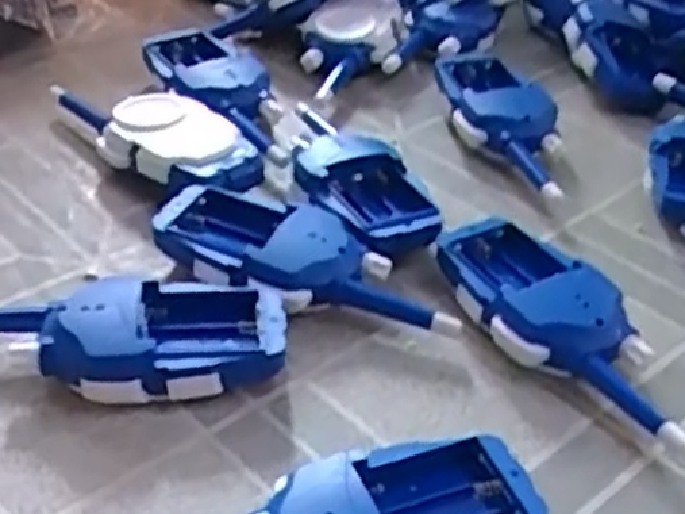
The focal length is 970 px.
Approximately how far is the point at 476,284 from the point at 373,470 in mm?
126

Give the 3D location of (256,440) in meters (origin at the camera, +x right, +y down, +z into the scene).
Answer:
(-0.037, 0.079, 0.418)

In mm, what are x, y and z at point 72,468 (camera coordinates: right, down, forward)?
(-111, 87, 400)

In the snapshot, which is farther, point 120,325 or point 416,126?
point 416,126

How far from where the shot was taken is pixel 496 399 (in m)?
0.442

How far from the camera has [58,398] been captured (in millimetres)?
431

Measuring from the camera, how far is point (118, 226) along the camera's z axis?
0.529 meters

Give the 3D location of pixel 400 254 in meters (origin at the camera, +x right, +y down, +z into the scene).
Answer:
(0.030, -0.001, 0.500)

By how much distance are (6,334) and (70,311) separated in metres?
0.044

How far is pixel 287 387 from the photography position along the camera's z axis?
0.442 metres

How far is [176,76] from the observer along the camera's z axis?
594 millimetres

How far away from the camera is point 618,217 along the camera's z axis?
0.549 m

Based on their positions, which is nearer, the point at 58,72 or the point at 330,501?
the point at 330,501

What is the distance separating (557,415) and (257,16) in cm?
36.0

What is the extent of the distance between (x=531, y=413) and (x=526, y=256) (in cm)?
9.3

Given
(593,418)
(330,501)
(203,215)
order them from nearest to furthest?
(330,501) → (593,418) → (203,215)

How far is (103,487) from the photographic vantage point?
394 mm

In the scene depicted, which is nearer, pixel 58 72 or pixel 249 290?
pixel 249 290

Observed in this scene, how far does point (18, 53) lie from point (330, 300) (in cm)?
29.8

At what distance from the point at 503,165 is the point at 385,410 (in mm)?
209

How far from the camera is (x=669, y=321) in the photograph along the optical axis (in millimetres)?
481

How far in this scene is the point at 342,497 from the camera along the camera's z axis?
35.5cm

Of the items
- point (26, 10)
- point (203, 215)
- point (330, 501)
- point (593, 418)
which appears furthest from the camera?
point (26, 10)
